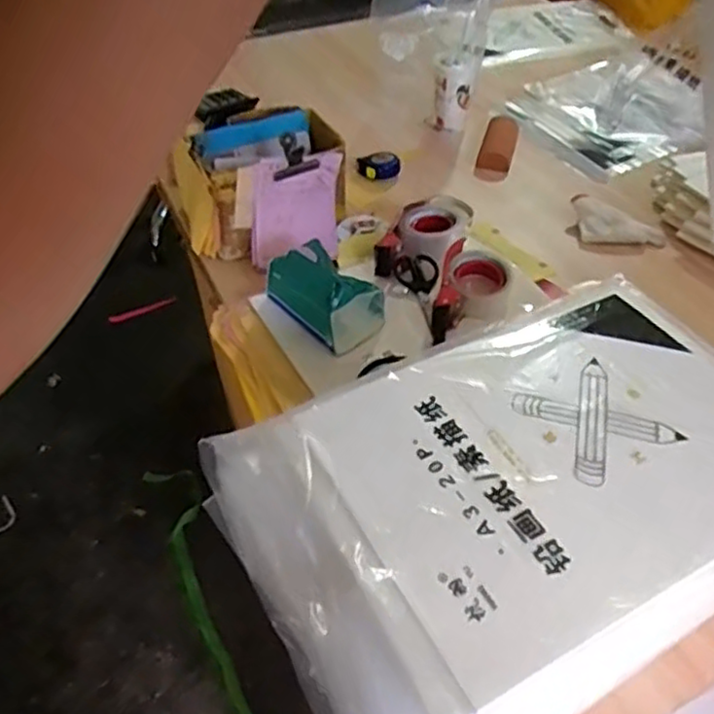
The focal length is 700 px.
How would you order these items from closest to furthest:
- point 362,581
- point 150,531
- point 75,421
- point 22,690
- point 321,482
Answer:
point 362,581
point 321,482
point 22,690
point 150,531
point 75,421

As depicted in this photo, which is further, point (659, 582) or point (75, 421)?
point (75, 421)

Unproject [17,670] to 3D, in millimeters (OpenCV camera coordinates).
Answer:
(-652, 603, 1341)

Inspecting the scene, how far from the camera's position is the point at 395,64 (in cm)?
133.3

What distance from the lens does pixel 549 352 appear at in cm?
70.1

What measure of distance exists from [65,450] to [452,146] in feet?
3.81

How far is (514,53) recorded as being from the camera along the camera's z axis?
1.63 metres

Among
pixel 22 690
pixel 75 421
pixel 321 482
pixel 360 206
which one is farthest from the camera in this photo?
pixel 75 421

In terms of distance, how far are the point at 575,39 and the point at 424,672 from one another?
1610mm

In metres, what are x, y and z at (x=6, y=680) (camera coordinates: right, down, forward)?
(-0.669, 0.617, 1.330)

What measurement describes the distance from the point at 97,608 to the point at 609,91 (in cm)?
149.4

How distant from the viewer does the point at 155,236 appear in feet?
6.75

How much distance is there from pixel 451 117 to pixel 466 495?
0.96m

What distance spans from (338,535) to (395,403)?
147 millimetres

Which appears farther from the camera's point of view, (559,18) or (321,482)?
(559,18)

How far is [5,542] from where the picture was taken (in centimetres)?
158.9

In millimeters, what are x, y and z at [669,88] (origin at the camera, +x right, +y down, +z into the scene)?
(629, -541, 1403)

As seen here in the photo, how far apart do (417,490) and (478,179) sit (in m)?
0.82

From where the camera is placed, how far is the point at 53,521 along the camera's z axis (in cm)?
164.9

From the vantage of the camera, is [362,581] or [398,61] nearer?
[362,581]

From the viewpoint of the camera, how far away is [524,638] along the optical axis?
506 mm

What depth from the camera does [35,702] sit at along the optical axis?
1.31 metres

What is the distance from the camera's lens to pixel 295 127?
114.5cm
